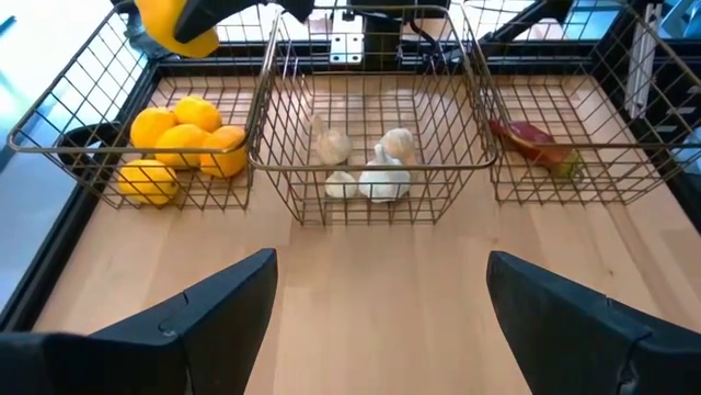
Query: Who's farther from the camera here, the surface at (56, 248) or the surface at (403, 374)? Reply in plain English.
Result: Between the surface at (56, 248) and the surface at (403, 374), the more distant from the lens is the surface at (56, 248).
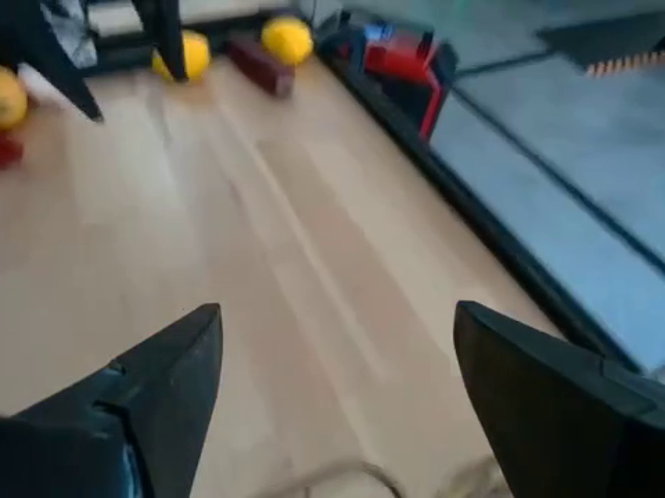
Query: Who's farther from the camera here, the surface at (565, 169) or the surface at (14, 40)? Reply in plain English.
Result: Between the surface at (565, 169) and the surface at (14, 40), the more distant from the lens is the surface at (565, 169).
